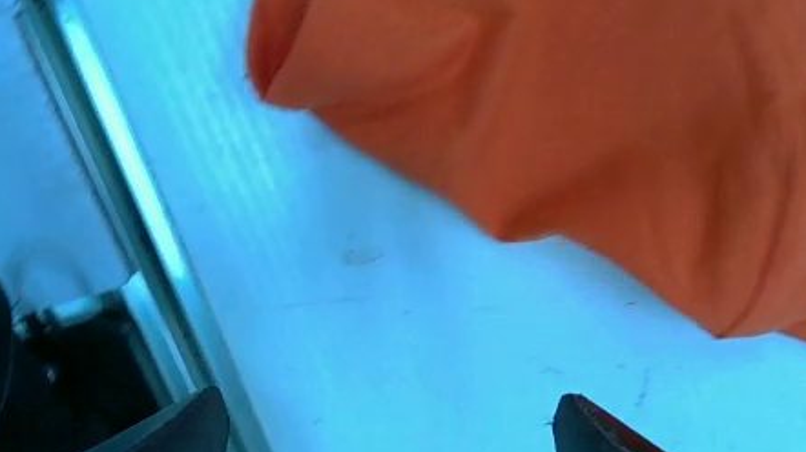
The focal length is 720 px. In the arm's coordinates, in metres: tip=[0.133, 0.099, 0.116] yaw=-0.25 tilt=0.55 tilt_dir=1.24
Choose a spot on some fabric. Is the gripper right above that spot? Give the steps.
Fabric: pixel (730, 82)
Where the gripper would land: (387, 273)
Gap right in the image ≈ 0.104 m
Gap up in the image ≈ 0.064 m
Image right, in the arm's axes = (cos(yaw), sin(yaw)) = (cos(-0.25), sin(-0.25)) = (0.969, -0.247)
Image up, in the arm's axes = (-sin(yaw), cos(yaw)) = (0.247, 0.969)
Move = gap right * image right + gap up * image up = 0.104 * (0.969, -0.247) + 0.064 * (0.247, 0.969) = (0.117, 0.036) m
New position = tip + move = (0.133, 0.099) + (0.117, 0.036) = (0.250, 0.135) m
Distance to move = sqrt(0.117^2 + 0.036^2) = 0.122 m
Lined up (within 0.02 m)? 0.122 >= 0.02, so no
